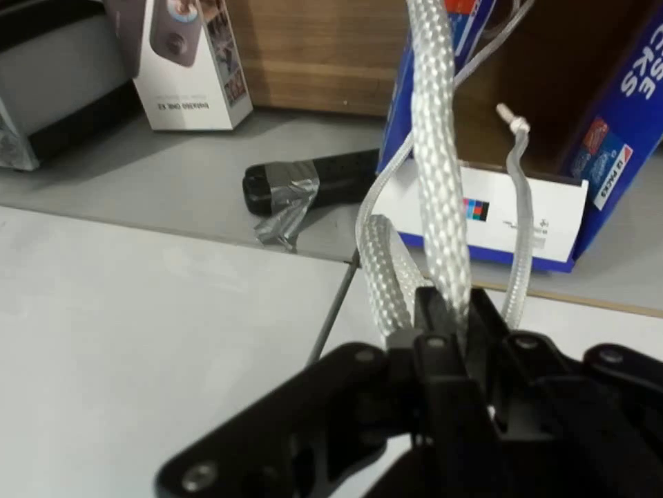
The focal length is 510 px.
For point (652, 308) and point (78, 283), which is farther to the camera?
point (78, 283)

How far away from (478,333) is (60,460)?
0.916 feet

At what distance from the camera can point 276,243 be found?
45.7 cm

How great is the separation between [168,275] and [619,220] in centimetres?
41.1

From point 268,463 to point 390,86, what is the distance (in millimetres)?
535

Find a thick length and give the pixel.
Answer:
(439,144)

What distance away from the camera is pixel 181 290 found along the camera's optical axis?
417 millimetres

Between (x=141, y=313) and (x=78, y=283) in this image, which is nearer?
(x=141, y=313)

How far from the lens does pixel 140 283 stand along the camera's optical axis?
427 millimetres

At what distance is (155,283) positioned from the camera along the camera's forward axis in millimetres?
427

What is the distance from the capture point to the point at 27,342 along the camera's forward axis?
0.385 m

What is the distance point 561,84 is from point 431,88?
41.9cm

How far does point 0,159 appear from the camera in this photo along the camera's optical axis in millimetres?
521

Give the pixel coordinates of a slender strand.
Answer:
(391, 165)

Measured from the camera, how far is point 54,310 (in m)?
0.409

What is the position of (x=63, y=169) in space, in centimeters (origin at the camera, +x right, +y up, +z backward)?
(-29.9, 8.9, -58.7)

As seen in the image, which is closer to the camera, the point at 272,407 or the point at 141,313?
the point at 272,407

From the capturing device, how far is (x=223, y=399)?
0.333 metres

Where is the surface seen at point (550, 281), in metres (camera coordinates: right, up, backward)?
(0.180, -0.026, -0.407)
